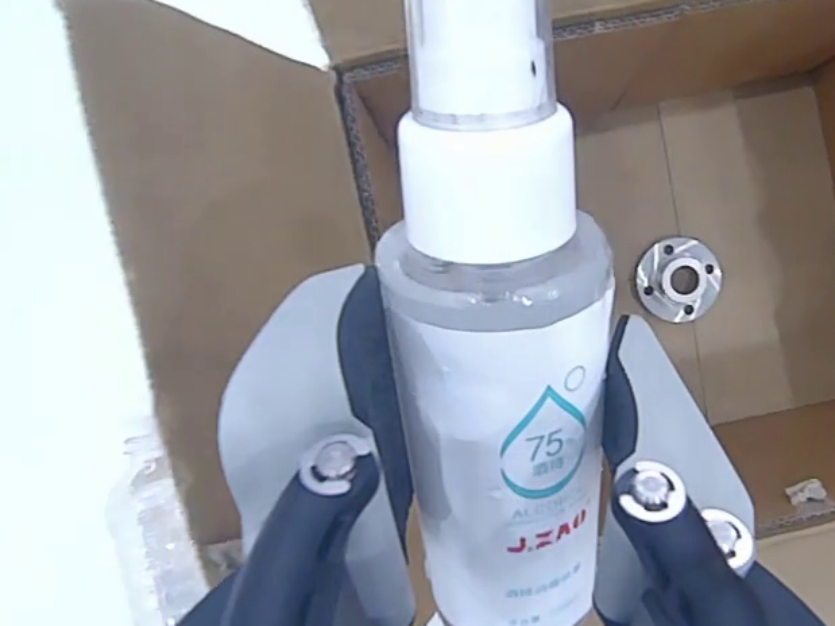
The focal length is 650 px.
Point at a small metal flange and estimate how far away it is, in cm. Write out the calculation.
Position in the image: (675, 270)
Edge pixels: (678, 236), (678, 321)
Apparent size = 321 − 236 = 85 px
Real size ≈ 5.6 cm
Distance = focal length × real size ÷ apparent size = 650 × 5.6 ÷ 85 = 42.8 cm
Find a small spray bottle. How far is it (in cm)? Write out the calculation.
Position in the image: (495, 281)
Edge pixels: (382, 288), (610, 251)
Apparent size = √((610 − 382)² + (288 − 251)²) = 231 px
Real size ≈ 3.9 cm
Distance = focal length × real size ÷ apparent size = 650 × 3.9 ÷ 231 = 11.0 cm
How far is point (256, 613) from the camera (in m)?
0.074
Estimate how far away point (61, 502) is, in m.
0.392
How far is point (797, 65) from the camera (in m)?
0.397
